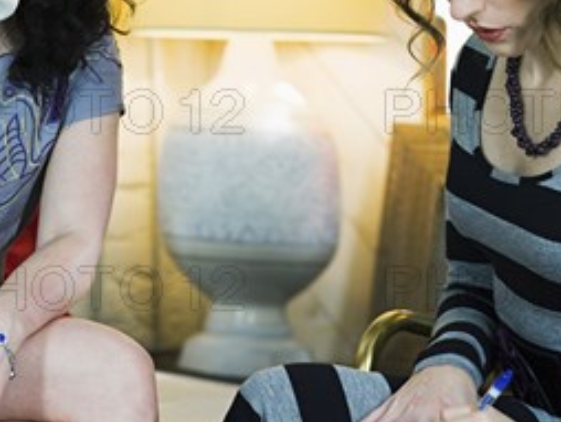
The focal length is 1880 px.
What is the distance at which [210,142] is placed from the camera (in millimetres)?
3778

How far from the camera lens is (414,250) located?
150 inches

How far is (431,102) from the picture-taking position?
12.8 feet

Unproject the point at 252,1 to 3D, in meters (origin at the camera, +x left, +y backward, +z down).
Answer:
(0.05, -3.72, -0.42)

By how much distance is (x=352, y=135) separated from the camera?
13.7 feet

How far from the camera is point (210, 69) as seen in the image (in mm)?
4193

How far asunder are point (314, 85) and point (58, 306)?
7.63 ft

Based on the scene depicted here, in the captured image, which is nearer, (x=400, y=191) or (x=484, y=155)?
(x=484, y=155)

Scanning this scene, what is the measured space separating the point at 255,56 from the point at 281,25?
19 centimetres

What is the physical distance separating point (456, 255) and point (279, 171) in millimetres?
1704

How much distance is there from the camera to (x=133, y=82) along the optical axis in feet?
13.5

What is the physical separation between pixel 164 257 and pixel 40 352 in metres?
2.27

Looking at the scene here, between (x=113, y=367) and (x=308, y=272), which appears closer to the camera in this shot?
(x=113, y=367)

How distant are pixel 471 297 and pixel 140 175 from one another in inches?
84.1

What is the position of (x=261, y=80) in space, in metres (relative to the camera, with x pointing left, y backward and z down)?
(0.04, -3.89, -0.27)

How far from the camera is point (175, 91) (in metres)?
4.16

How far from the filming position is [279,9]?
3.72 metres

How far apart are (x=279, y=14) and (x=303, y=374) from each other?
1870mm

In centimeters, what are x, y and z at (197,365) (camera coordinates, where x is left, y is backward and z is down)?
(17, -392, 32)

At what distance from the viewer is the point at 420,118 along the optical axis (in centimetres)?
400

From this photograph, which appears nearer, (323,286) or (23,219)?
(23,219)
